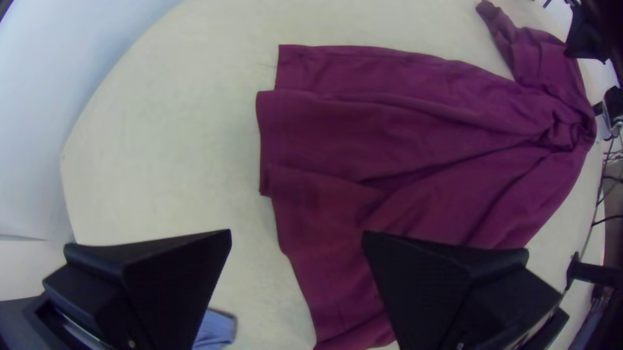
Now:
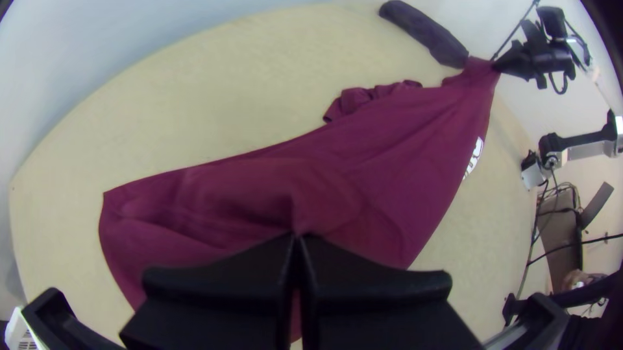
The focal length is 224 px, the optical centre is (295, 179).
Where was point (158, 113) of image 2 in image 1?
[212, 36]
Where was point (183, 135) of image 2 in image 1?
[243, 51]
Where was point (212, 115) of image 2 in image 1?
[273, 27]
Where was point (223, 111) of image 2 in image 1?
[285, 22]
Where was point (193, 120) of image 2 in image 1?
[252, 35]
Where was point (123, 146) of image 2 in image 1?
[177, 75]
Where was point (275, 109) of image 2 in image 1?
[343, 16]
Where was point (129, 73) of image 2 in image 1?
[173, 12]
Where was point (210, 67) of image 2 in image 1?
out of view
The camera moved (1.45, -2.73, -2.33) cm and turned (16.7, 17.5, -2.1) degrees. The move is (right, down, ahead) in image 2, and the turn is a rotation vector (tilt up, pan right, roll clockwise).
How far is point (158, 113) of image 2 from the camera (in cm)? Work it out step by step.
In image 1: (212, 36)
Lens distortion: too large to triangulate
Depth ≈ 24.0 cm
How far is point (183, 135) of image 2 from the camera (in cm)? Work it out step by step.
In image 1: (243, 51)
Lens distortion: too large to triangulate
Depth ≈ 23.3 cm
